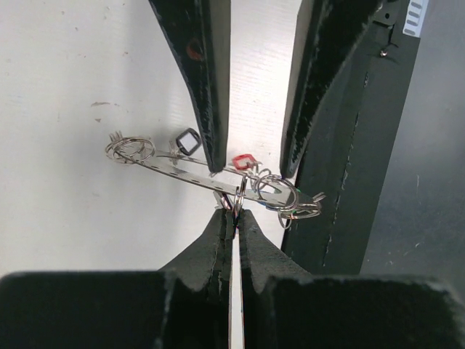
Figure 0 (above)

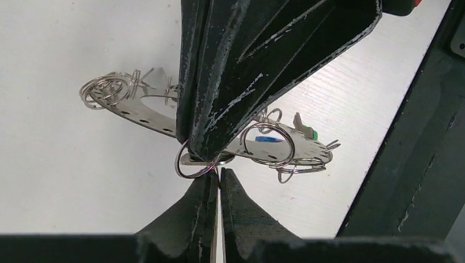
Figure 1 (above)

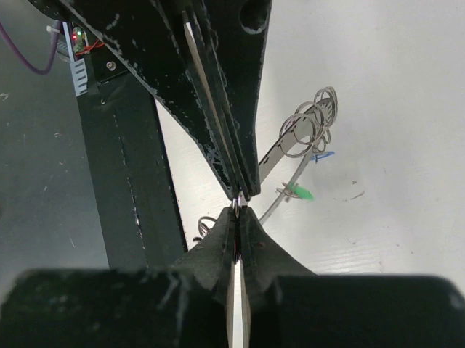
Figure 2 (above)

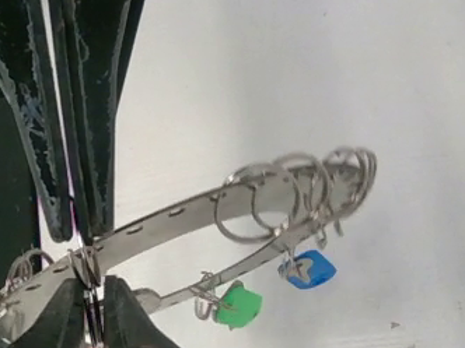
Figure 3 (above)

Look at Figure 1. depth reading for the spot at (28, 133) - 34.5 centimetres
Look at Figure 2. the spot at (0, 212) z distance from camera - 54.9 centimetres
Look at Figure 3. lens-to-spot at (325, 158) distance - 42.6 centimetres
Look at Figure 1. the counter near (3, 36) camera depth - 32.4 centimetres
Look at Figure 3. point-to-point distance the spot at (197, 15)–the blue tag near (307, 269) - 21.6 centimetres
